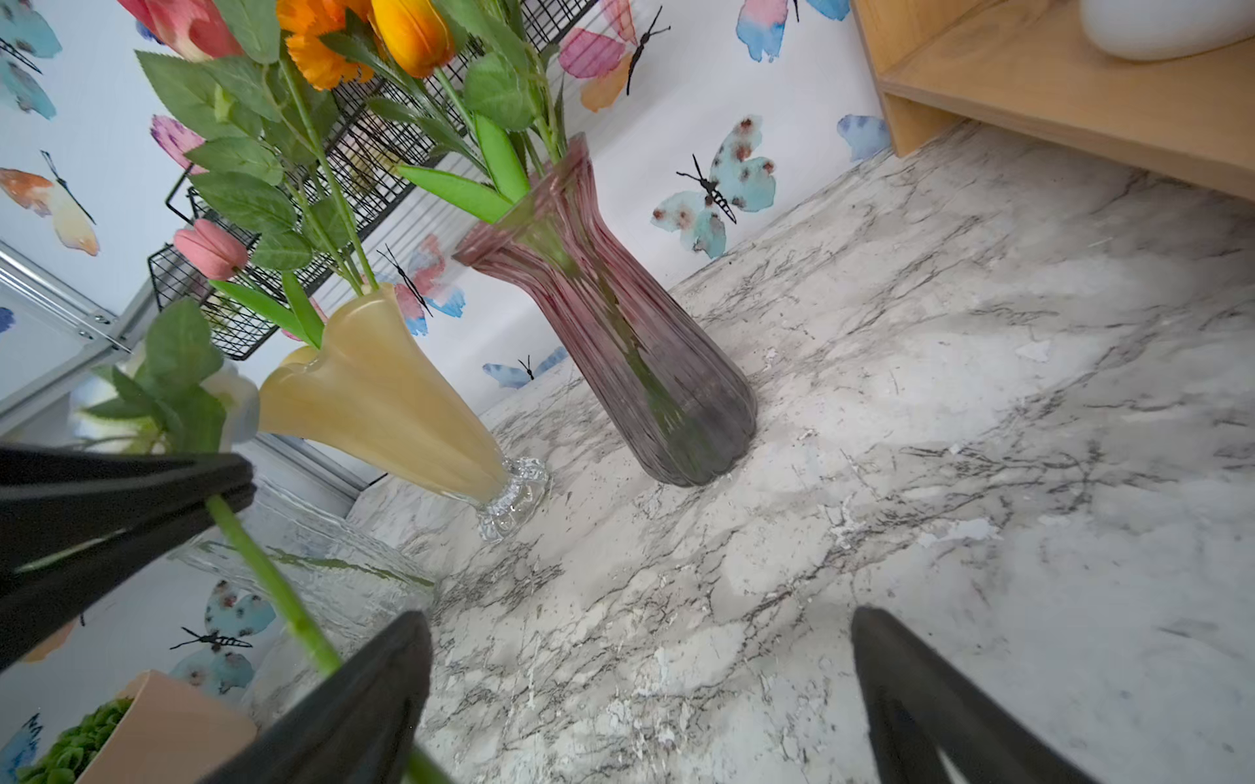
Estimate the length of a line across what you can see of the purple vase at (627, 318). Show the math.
Real size: about 20.3 cm
Edge pixels: (522, 200), (745, 450)
Apparent size = sqrt((745 - 522)^2 + (450 - 200)^2) = 335 px
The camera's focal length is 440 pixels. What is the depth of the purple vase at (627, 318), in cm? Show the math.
Depth = focal length * real size / apparent size = 440 * 20.3 / 335 = 26.7 cm
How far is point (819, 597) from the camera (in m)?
0.227
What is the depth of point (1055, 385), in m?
0.222
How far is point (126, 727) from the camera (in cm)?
38.0
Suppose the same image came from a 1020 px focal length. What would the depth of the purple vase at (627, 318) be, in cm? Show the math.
Depth = focal length * real size / apparent size = 1020 * 20.3 / 335 = 61.8 cm
